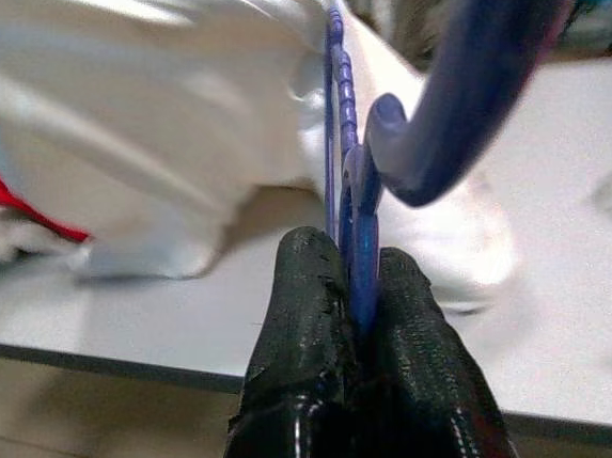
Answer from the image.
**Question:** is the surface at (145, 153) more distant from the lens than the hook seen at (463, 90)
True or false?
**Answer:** True.

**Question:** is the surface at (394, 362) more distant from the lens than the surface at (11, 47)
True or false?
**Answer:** False.

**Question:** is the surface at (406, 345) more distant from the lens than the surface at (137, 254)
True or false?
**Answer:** False.

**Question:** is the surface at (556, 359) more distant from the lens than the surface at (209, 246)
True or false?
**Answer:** False.

